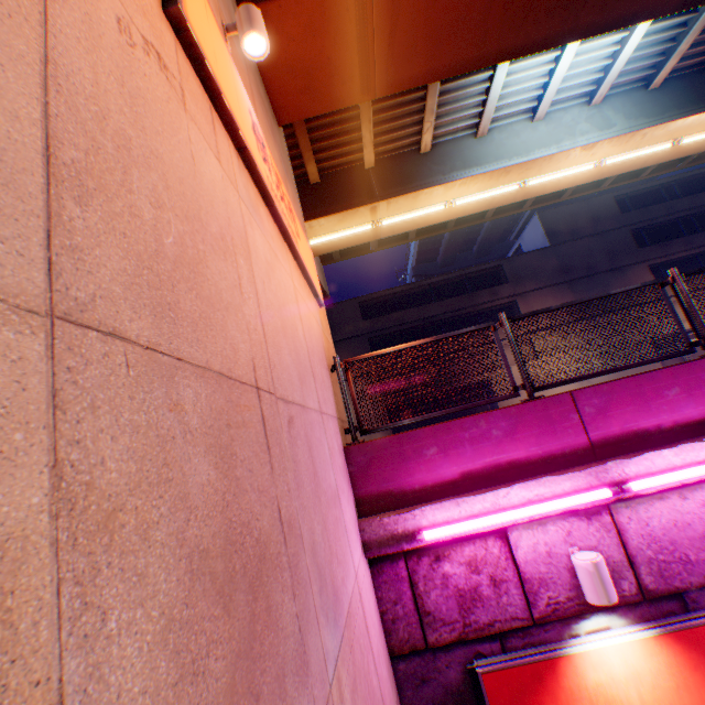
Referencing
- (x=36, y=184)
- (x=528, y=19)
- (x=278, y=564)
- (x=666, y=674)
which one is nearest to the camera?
(x=36, y=184)

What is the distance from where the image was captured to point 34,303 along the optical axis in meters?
0.68

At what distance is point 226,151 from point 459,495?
4.17 meters

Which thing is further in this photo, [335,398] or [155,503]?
[335,398]

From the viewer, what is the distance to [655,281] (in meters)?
5.24

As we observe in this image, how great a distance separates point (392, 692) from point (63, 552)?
434 cm

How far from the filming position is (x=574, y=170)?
11.4m

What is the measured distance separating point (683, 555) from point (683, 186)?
35739mm

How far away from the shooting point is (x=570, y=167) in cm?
1129

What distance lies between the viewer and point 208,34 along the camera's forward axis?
2.44 metres

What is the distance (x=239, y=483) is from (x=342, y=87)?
8073 millimetres

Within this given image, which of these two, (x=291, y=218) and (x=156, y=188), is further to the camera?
(x=291, y=218)

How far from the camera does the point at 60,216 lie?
0.80 metres

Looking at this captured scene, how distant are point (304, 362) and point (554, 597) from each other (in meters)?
3.79

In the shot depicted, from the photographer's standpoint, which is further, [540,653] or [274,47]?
[274,47]

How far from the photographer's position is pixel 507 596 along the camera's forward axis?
3.94m

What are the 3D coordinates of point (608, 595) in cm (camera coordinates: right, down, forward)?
(255, 242, 351)

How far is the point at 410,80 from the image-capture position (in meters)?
7.21

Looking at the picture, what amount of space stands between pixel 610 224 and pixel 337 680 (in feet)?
110

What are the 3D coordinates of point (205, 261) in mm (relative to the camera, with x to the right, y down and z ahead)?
(-663, -410, 1589)

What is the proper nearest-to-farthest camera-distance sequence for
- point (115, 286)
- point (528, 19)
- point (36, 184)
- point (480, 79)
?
1. point (36, 184)
2. point (115, 286)
3. point (528, 19)
4. point (480, 79)

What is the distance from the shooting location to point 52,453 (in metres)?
0.64

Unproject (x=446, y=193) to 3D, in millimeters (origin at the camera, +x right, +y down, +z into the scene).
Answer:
(2949, -4985, 11039)
